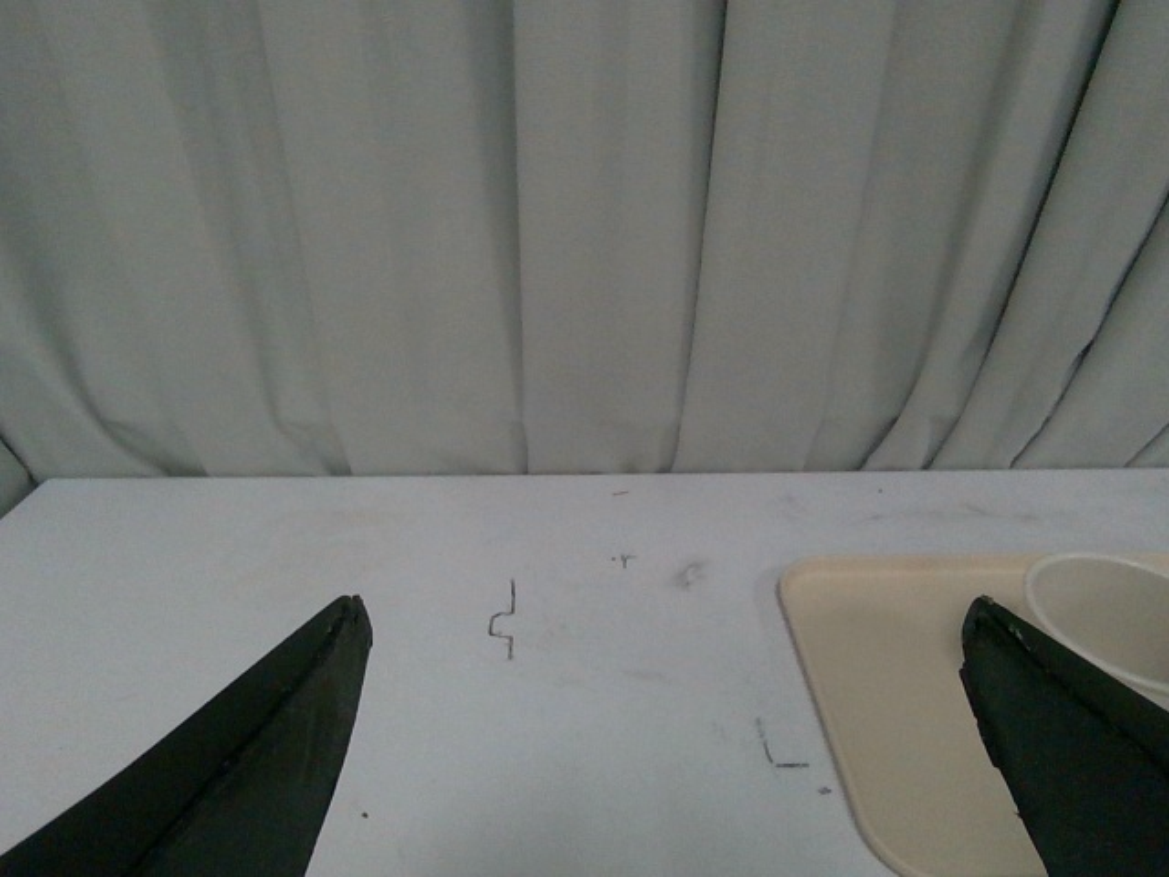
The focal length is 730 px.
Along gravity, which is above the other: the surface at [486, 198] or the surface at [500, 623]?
surface at [486, 198]
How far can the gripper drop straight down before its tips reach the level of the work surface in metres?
0.255
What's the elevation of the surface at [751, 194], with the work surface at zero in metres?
0.233
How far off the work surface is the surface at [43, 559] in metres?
0.000
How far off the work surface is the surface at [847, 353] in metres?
0.116
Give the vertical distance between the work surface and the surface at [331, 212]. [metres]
0.224
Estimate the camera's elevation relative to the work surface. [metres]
0.324
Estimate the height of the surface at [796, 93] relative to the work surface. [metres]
0.290
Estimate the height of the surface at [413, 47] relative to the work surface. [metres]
0.315
